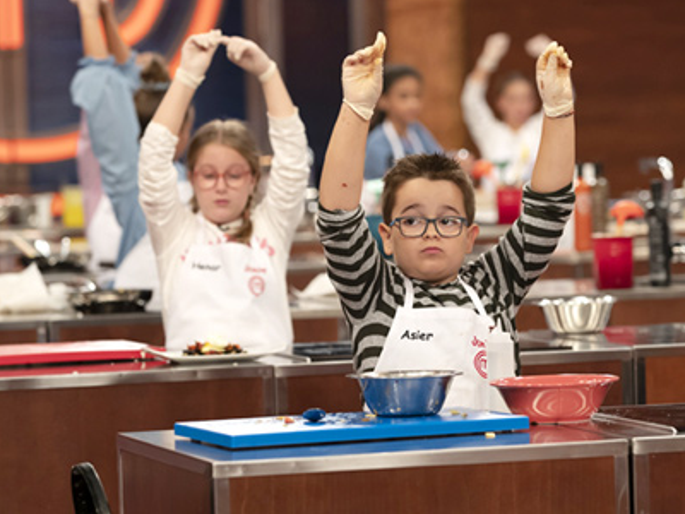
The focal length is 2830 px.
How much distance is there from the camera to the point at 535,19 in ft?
58.3

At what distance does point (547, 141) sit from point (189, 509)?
141 centimetres

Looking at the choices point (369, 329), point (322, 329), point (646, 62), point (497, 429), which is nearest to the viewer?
point (497, 429)

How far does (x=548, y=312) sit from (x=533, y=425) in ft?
7.80

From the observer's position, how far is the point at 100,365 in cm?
628

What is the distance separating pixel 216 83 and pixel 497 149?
3634 mm

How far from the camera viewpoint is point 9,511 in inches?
235

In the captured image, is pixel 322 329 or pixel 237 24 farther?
pixel 237 24

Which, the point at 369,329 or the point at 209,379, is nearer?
the point at 369,329

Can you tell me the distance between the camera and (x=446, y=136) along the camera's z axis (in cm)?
1777

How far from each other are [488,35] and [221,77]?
2.31 m

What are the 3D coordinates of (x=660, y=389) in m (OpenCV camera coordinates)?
(0.71, 0.30, 6.36)

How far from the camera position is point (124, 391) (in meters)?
6.10

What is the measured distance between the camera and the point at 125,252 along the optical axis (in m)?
9.24

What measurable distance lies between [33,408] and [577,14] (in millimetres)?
12174

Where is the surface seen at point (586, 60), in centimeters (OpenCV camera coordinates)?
(154, -124, 1788)

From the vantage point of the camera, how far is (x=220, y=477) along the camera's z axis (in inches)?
151

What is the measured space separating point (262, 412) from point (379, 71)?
57.7 inches

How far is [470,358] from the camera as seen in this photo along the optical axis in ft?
16.8

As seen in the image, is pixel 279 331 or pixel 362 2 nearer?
pixel 279 331

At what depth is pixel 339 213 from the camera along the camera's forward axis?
16.5 ft

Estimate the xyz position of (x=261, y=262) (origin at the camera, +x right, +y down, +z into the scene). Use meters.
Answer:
(-0.20, 0.01, 7.04)

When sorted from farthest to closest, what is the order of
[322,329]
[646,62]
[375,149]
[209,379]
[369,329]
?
[646,62] > [375,149] > [322,329] > [209,379] > [369,329]
